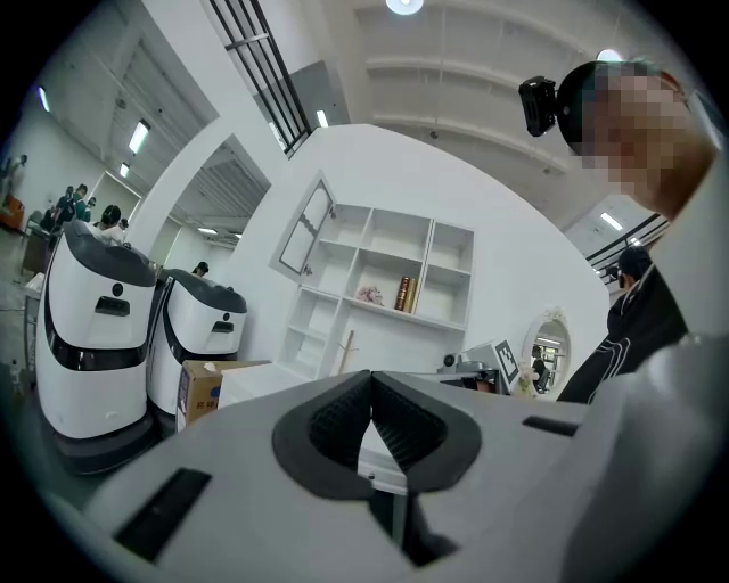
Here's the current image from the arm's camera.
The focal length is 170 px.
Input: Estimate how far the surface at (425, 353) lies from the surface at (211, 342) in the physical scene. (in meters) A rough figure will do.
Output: 1.33 m
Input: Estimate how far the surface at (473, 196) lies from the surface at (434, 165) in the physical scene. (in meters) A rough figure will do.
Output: 0.52 m
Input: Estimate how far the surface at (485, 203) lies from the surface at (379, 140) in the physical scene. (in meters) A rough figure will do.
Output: 1.41 m
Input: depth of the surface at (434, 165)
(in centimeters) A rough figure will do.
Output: 145 cm
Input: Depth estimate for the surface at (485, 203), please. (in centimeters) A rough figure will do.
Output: 127 cm
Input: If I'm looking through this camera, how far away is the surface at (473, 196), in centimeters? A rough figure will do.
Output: 130 cm
